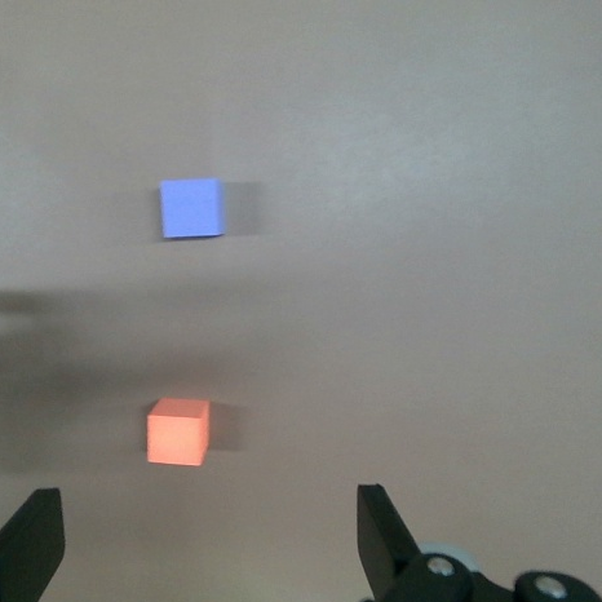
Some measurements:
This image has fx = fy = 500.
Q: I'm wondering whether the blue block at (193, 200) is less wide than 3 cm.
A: No.
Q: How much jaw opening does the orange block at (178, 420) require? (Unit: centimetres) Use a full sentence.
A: For the orange block at (178, 420), the width is 7.4 cm.
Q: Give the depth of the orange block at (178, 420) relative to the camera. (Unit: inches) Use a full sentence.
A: Seen from the camera, the orange block at (178, 420) lies at a depth of 22.9 in.
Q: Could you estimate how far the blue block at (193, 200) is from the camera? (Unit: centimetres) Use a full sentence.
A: From the viewpoint of this photo, the blue block at (193, 200) is 52.8 cm away.
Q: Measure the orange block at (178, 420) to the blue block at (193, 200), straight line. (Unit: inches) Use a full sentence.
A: As the crow flies, the orange block at (178, 420) to the blue block at (193, 200) is 9.9 in.
